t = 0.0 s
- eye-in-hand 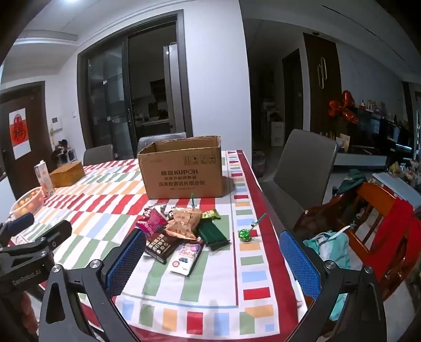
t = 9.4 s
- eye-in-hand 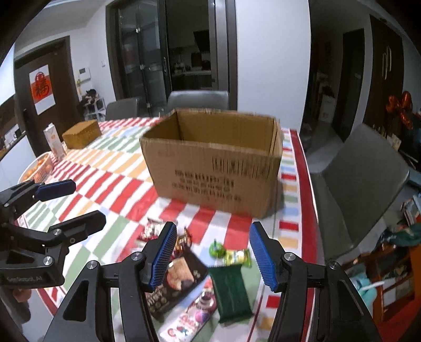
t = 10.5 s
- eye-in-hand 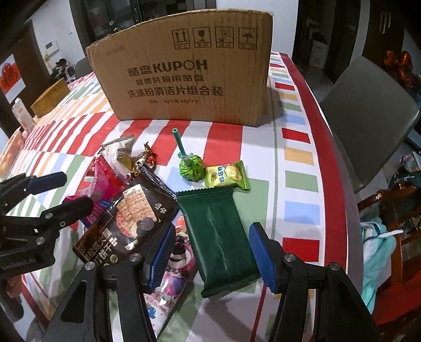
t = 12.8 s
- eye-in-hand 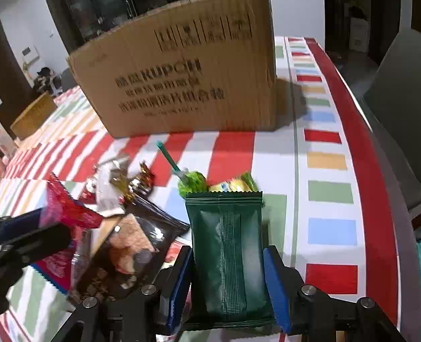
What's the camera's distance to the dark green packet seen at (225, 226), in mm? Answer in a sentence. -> It's about 119 mm away.
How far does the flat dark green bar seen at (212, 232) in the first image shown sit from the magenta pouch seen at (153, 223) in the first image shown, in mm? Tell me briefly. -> Somewhere around 127 mm.
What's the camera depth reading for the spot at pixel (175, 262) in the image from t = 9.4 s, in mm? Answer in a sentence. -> I'd say 219 mm.
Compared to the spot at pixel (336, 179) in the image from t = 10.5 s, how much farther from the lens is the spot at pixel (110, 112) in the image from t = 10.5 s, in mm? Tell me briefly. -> Just about 118 mm.
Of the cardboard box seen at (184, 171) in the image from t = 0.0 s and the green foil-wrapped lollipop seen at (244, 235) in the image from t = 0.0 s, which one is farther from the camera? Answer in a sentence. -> My answer is the cardboard box.
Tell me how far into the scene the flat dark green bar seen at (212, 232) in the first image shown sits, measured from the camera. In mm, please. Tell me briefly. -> 315 mm from the camera.
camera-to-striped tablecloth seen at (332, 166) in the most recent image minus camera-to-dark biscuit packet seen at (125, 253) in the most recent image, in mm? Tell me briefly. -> by 24 mm
